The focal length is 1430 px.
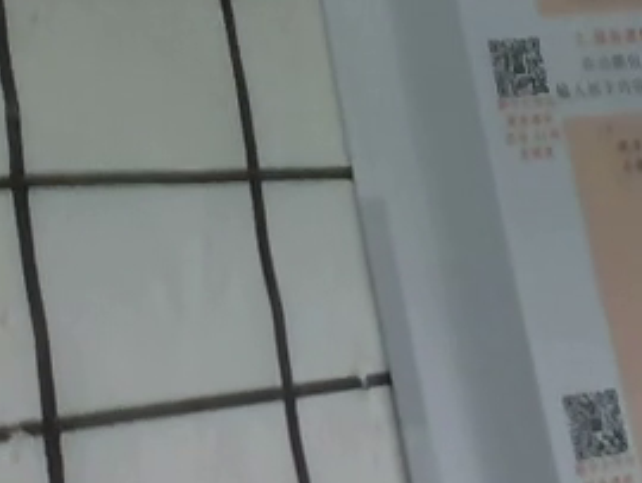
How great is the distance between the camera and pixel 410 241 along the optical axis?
0.315 meters

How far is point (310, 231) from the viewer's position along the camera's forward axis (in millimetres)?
300

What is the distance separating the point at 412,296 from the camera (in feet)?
1.019

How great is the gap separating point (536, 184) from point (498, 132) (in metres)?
0.015

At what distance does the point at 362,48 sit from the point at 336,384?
3.07 inches

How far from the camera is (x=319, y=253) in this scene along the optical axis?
11.80 inches

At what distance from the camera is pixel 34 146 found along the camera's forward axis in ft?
0.883

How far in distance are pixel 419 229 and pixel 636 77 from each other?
90mm

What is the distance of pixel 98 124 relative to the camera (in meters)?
0.279

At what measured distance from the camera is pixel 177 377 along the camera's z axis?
27.4 cm

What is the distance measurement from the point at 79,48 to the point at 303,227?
59 mm

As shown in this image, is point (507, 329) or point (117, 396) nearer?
point (117, 396)

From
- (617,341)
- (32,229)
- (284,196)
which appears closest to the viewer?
(32,229)

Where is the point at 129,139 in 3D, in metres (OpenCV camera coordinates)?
(-0.038, -0.020, 0.282)

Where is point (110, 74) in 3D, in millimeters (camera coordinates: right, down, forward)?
(-42, -33, 283)

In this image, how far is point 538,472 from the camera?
317 millimetres

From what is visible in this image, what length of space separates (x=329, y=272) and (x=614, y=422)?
8.1 cm

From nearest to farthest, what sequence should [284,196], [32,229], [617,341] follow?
1. [32,229]
2. [284,196]
3. [617,341]

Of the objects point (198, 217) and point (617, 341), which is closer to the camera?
point (198, 217)

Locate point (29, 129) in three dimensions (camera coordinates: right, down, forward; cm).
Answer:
(-5.5, -2.1, 27.0)

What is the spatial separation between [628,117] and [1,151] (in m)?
0.171

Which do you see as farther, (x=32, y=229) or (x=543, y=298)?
(x=543, y=298)

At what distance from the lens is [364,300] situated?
0.995ft
